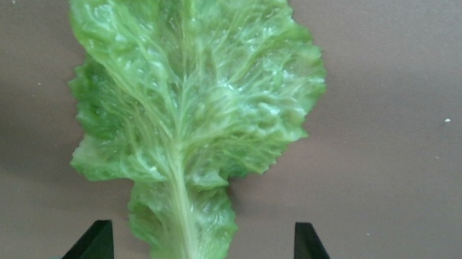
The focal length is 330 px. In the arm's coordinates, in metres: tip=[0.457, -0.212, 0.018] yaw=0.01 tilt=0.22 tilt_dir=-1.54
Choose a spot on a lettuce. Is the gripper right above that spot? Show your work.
Lettuce: at (198, 81)
Going straight down, the gripper lands at: (206, 231)
Gap right in the picture: about -0.001 m
Gap up in the picture: about 0.076 m
Picture right, in the arm's axes = (cos(yaw), sin(yaw)) = (cos(0.01), sin(0.01)) = (1.000, 0.010)
Picture up, in the arm's axes = (-sin(yaw), cos(yaw)) = (-0.010, 1.000)
Move = gap right * picture right + gap up * picture up = -0.001 * (1.000, 0.010) + 0.076 * (-0.010, 1.000) = (-0.002, 0.076) m
Goal = tip + move = (0.457, -0.212) + (-0.002, 0.076) = (0.455, -0.136) m
Distance to move = sqrt((-0.002)^2 + 0.076^2) = 0.076 m
Lined up (within 0.02 m)? 0.076 >= 0.02, so no
